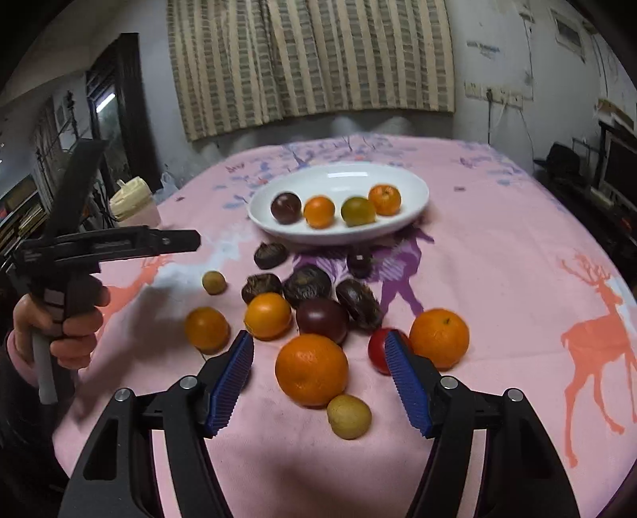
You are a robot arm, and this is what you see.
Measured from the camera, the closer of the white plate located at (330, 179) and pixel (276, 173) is the white plate located at (330, 179).
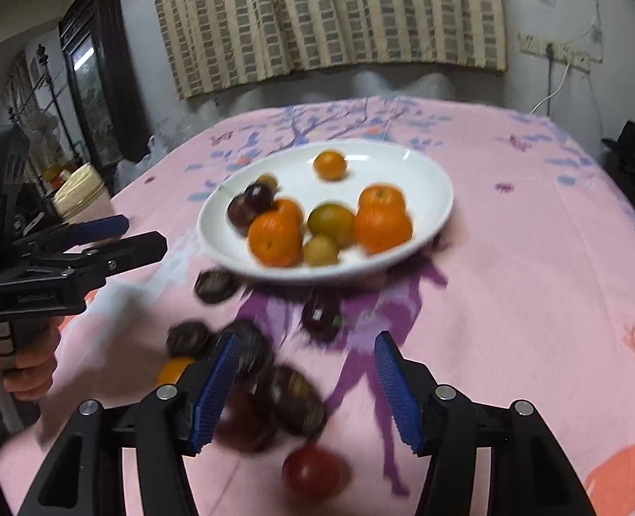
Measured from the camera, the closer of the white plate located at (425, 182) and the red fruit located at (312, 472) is the red fruit.
